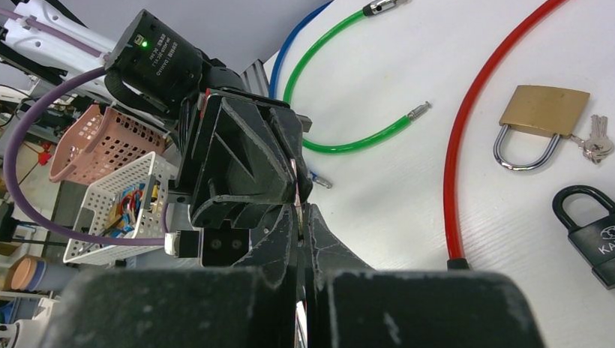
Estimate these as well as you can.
In this image, the depth of the spot at x=556, y=153 is roughly 33.4 cm.
The distance between the camera and the brass padlock near x=541, y=120 comes out to 34.1 cm.
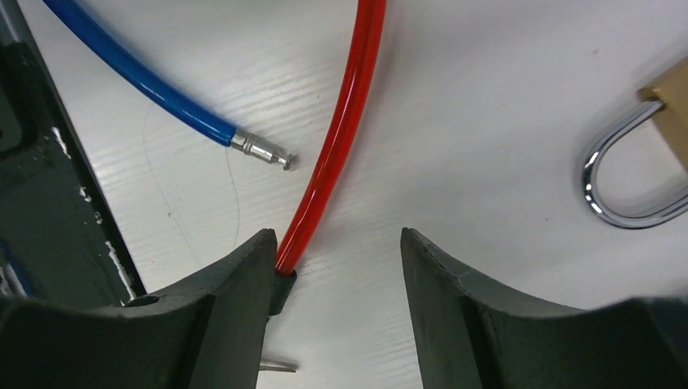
In this image, the depth of the spot at x=170, y=202 is roughly 19.5 cm.
The distance between the camera and the spot at x=594, y=46 comes out to 16.6 cm.
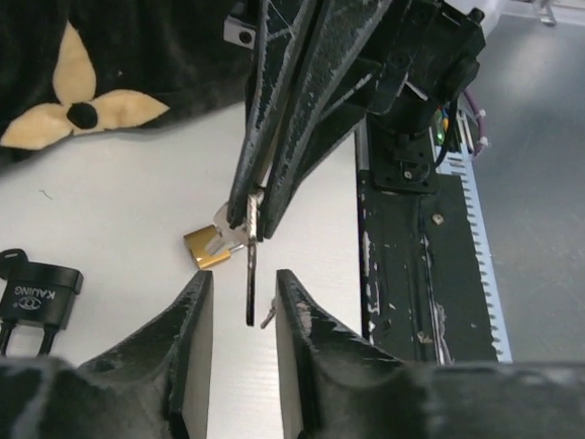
In this image, the depth of the spot at x=432, y=255 is roughly 43.9 cm.
The distance between the camera and the spot at x=371, y=248 comes out to 43.4 cm.
